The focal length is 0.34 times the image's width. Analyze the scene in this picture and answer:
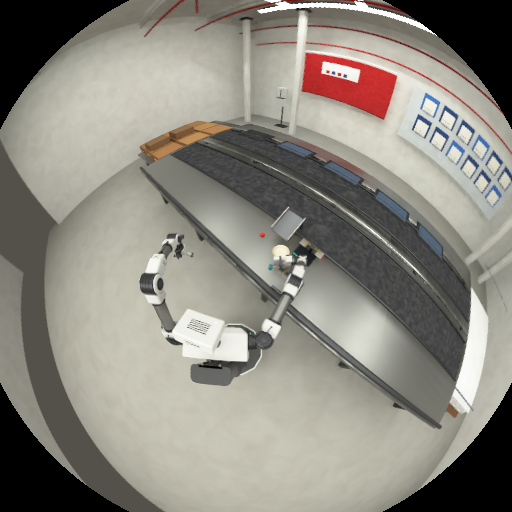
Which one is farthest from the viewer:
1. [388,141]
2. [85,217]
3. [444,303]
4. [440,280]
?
[388,141]

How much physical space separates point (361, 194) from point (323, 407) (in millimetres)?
2671

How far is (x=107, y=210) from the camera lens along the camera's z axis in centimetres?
299.7

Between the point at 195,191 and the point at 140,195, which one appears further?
the point at 140,195

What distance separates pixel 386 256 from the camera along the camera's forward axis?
135.7 cm

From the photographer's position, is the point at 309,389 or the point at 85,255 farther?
the point at 85,255

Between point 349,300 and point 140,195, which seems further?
point 140,195

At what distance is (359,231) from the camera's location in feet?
4.883

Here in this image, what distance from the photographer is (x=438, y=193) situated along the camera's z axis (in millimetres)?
3020

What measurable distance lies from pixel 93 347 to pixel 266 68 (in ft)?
32.405

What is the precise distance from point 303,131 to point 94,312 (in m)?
7.826

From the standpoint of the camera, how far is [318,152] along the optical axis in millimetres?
2430

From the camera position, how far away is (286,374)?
161.2cm

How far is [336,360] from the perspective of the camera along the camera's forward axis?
5.453 ft

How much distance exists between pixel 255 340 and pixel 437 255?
250.4cm

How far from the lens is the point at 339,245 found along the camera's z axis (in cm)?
140.9

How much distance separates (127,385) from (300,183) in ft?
11.390

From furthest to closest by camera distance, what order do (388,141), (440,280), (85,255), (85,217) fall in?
(388,141) → (85,217) → (85,255) → (440,280)

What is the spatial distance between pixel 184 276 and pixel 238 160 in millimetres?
1800

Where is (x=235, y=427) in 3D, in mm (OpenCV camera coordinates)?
(-234, 1957, 1255)

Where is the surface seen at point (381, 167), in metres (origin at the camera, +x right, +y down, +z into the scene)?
(4.182, -2.949, 4.123)

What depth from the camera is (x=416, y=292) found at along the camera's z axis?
3.783ft

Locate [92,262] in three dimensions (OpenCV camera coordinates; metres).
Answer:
(-3.200, 0.127, 2.285)
